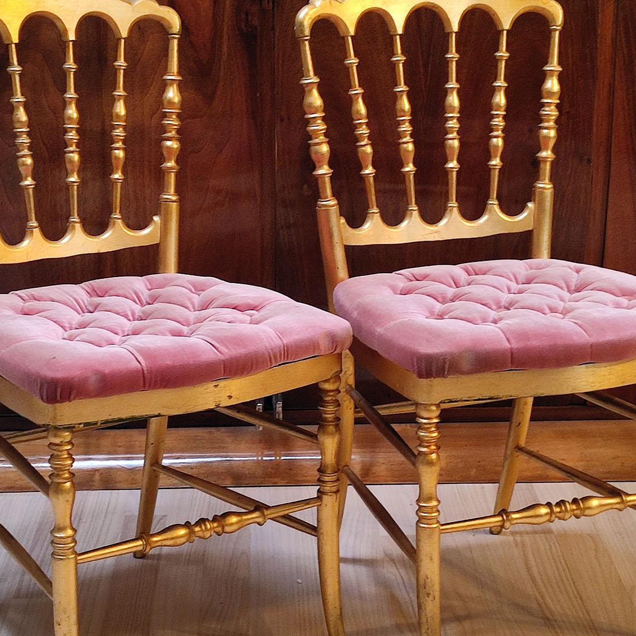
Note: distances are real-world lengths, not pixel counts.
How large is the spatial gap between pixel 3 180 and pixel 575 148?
952 millimetres

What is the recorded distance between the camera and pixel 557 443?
6.26 feet

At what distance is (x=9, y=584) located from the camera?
1.57 metres

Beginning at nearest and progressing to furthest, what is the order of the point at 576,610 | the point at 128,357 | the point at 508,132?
the point at 128,357 → the point at 576,610 → the point at 508,132

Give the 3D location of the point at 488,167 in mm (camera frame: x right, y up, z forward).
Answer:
(285, 251, 1804)

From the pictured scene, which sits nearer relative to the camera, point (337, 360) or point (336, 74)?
point (337, 360)

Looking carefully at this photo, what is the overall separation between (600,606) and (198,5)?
110 centimetres

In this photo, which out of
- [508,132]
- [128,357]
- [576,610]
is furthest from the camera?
[508,132]

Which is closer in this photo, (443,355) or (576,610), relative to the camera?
(443,355)

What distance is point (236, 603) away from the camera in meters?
1.52

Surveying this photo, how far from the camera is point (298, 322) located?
1.26m

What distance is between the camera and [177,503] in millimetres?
1839

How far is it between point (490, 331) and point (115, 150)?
61 cm

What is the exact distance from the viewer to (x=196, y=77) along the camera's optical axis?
5.76 ft

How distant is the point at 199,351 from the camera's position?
1.17 metres

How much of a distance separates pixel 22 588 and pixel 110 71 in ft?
2.70

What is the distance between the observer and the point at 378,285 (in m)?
1.45

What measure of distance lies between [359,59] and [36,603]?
0.98 meters

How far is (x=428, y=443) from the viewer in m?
1.24

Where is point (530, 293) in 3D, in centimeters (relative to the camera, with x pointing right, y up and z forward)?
(28, 3, 141)

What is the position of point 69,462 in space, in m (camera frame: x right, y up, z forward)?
(-0.27, -0.16, 1.16)

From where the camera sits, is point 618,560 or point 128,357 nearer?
point 128,357

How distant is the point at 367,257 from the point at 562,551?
0.59 m
